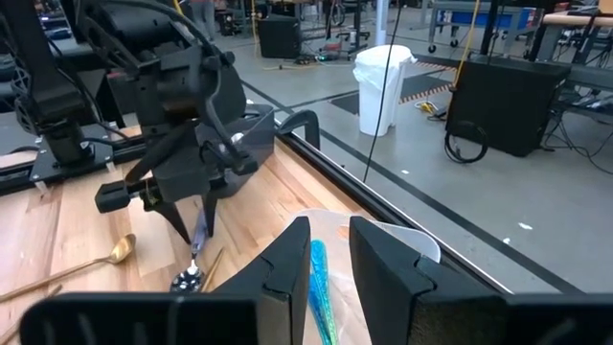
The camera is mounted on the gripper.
> Looking at this photo, what's the depth of the spot at [155, 68] (centimeters)? Round it.
approximately 29 cm
> Am I right that the spot at [570, 188] is closer to the camera than the teal-handled spoon at [321, 278], or not?
nope
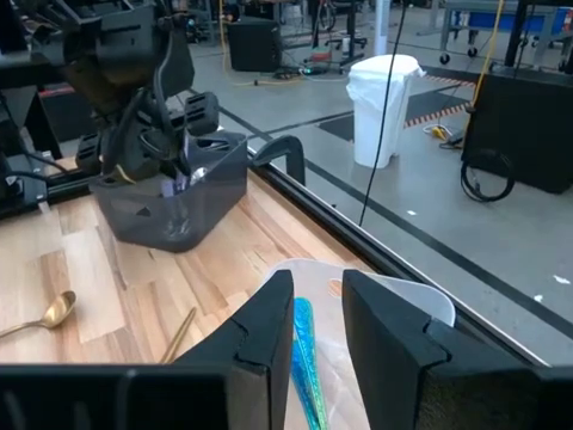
> Looking at this photo, what's the depth of the spot at [337, 85] (centimeters)? Round it.
approximately 398 cm
> Am I right that the spot at [314, 85] is closer to the camera than the spot at [114, 63], or not?
nope
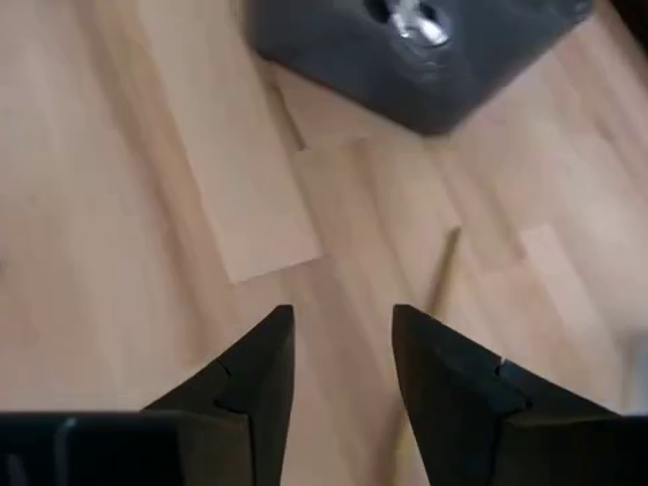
> Looking at this photo, what's the depth of the thin gold handle at [444, 276] (centimeters)? Round it.
approximately 20 cm
